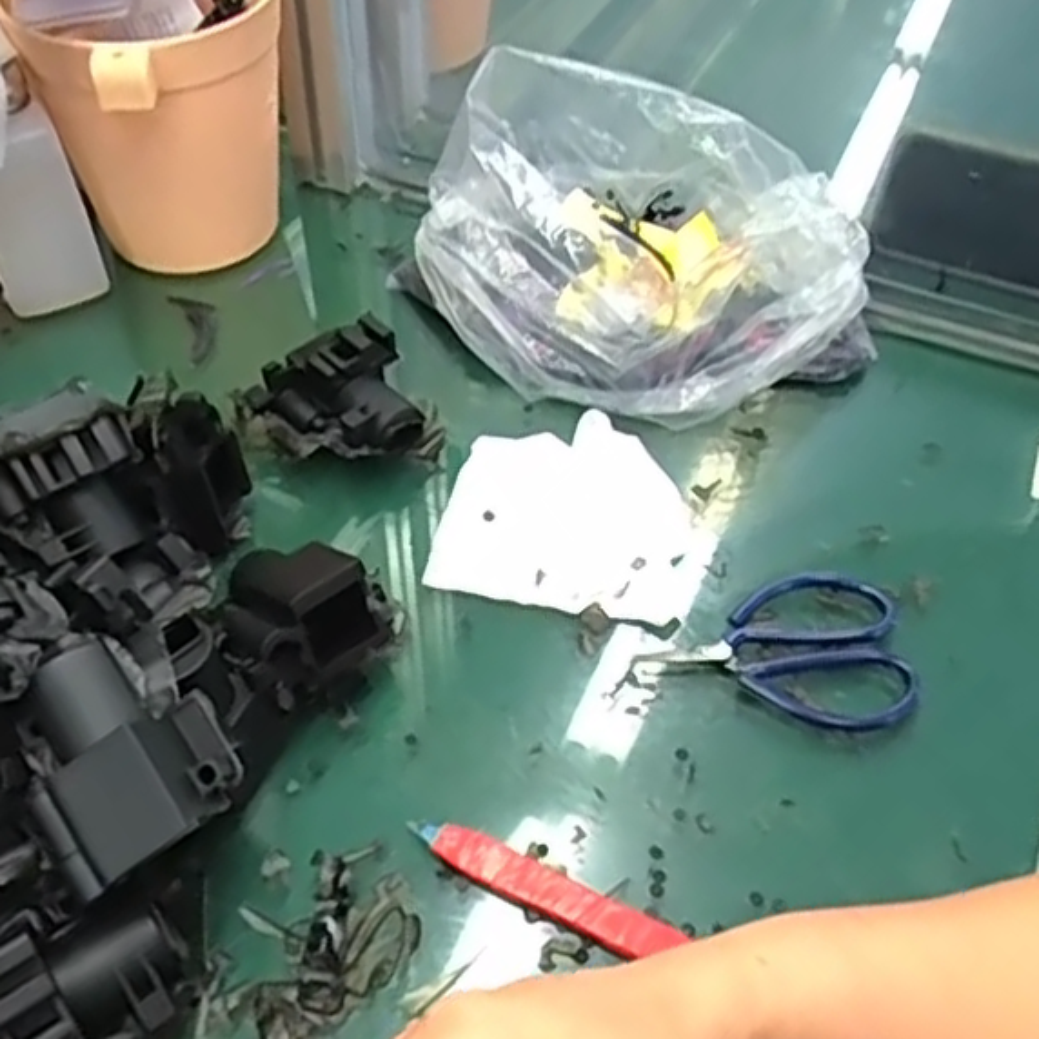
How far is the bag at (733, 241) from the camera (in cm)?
54.7
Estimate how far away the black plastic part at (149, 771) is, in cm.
34.8
